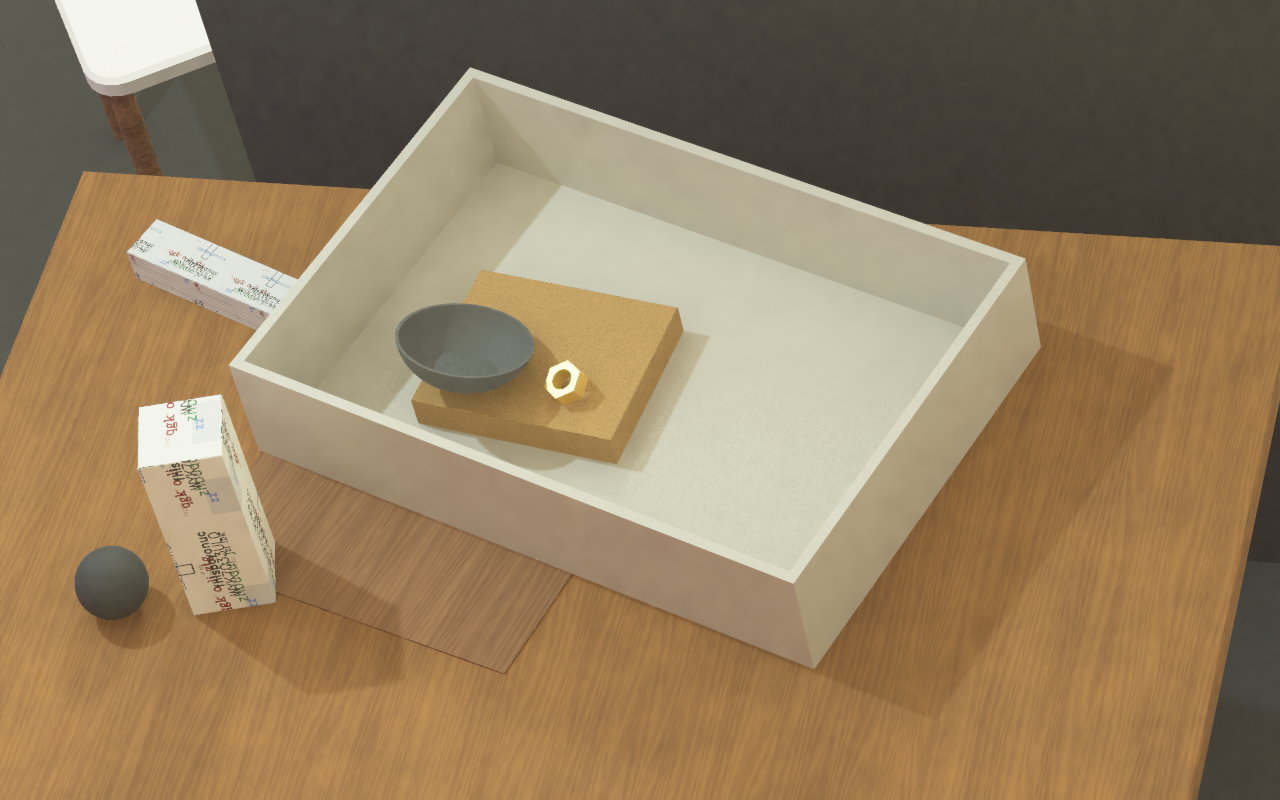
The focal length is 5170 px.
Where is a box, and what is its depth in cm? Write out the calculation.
Location: (206, 504)
Edge pixels: (158, 522), (254, 488)
Size in pixels = √((254 - 158)² + (522 - 488)²) = 102 px
Physical size ≈ 9.3 cm
Distance = focal length × physical size / size in pixels = 5170 × 9.3 / 102 = 471.4 cm
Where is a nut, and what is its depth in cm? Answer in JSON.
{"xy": [558, 379], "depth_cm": 466.7}
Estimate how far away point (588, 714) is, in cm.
447.9
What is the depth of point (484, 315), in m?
4.724
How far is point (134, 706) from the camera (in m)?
4.573
